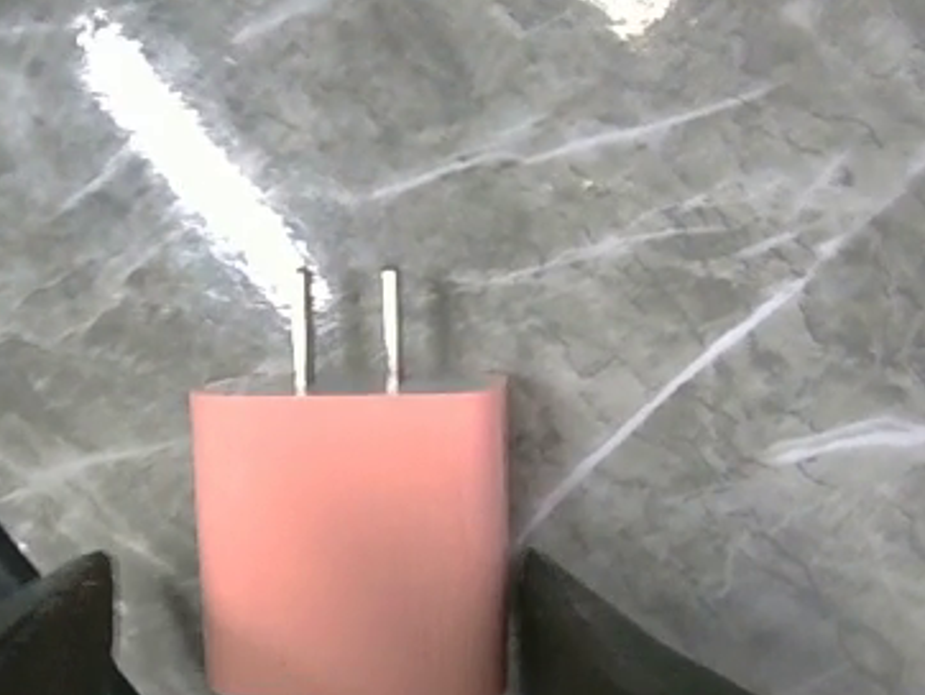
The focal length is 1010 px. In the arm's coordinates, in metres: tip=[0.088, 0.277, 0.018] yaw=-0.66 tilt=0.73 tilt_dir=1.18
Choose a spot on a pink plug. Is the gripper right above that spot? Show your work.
Pink plug: pixel (348, 540)
Going straight down, the gripper lands at: (310, 581)
Offset right in the image ≈ 0.009 m
Offset up in the image ≈ 0.010 m
Image right, in the arm's axes = (cos(yaw), sin(yaw)) = (cos(-0.66), sin(-0.66)) = (0.790, -0.613)
Image up, in the arm's axes = (-sin(yaw), cos(yaw)) = (0.613, 0.790)
Move = offset right × image right + offset up × image up = 0.009 × (0.790, -0.613) + 0.010 × (0.613, 0.790) = (0.013, 0.002) m
New position = tip + move = (0.088, 0.277) + (0.013, 0.002) = (0.101, 0.279) m
Distance to move = √(0.013² + 0.002²) = 0.013 m
Lined up (within 0.02 m)? 0.013 < 0.02, so yes
